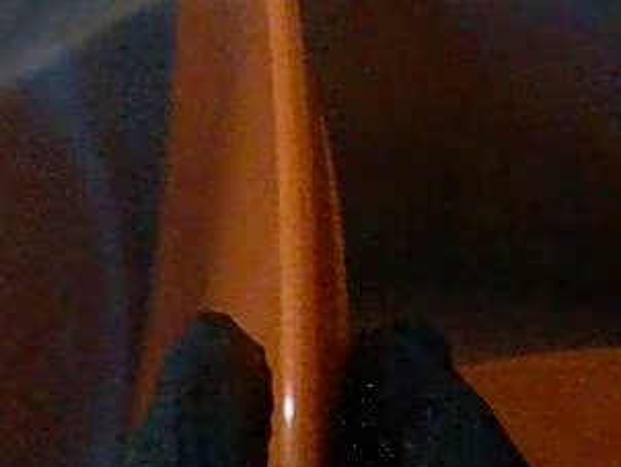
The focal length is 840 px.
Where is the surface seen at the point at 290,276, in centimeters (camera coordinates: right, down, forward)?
(-0.2, 0.5, 8.7)

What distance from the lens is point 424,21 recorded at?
0.261 m

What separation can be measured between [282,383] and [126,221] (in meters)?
0.183

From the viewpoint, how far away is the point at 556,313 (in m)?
0.313

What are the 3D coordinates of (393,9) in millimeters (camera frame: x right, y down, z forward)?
(25, -68, 261)

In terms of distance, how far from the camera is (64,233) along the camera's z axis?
238mm

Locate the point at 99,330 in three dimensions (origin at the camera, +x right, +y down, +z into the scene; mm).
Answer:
(-67, 31, 252)

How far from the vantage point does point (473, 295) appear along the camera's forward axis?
31.8 centimetres

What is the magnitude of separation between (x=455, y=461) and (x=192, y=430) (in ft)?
0.075

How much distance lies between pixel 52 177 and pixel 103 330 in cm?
5.2

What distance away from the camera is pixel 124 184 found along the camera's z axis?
0.825 feet

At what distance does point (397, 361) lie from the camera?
0.083 m

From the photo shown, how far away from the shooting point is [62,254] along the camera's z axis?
0.238 metres

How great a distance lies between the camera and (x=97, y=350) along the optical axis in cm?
25.2

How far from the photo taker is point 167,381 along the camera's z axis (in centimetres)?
8.1

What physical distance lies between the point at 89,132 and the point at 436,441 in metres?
0.193
